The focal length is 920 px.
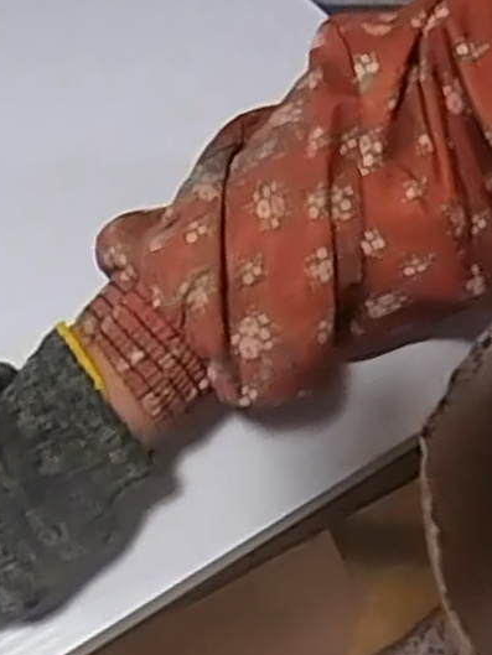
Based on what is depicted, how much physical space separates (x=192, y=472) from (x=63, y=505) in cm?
7.8

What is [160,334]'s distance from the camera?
312 millimetres

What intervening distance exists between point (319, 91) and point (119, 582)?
0.193 metres

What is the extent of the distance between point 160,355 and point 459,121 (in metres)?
0.132

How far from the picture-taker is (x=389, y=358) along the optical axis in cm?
39.2

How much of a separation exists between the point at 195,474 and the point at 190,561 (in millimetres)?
32

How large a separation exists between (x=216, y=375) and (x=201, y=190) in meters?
0.065

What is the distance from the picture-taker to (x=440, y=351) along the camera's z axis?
1.279ft

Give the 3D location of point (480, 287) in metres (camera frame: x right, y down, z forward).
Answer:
(0.083, -0.015, 0.338)

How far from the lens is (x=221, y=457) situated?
1.225 ft

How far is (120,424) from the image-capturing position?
0.307 m

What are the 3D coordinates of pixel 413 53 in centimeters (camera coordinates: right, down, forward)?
(5.7, -9.4, 31.2)

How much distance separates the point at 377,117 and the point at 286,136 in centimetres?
3.6

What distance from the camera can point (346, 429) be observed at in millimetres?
378

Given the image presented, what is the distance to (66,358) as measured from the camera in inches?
12.43

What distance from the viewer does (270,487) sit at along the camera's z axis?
0.368 m

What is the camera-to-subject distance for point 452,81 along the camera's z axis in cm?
31.6

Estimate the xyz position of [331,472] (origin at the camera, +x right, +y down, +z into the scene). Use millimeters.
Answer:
(32, 55, 371)
